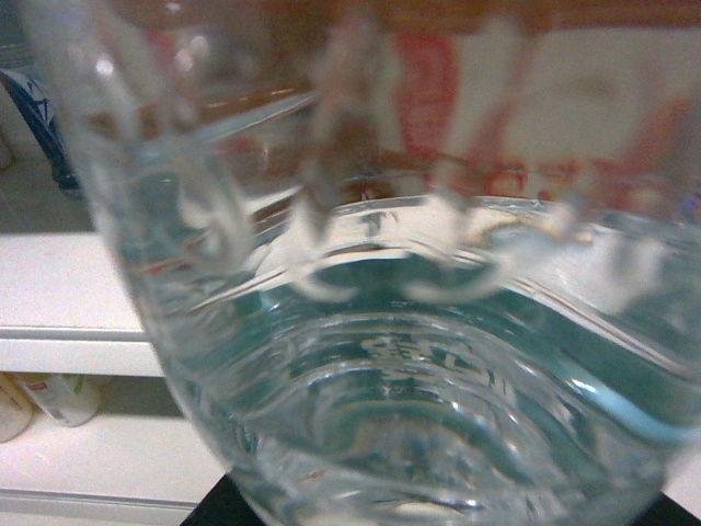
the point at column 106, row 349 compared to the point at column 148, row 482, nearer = The point at column 106, row 349.
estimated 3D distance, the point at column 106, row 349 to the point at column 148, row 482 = 0.320 meters.
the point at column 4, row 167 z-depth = 0.610 meters.
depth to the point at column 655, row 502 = 0.074 meters.
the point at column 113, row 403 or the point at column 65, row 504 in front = The point at column 65, row 504.
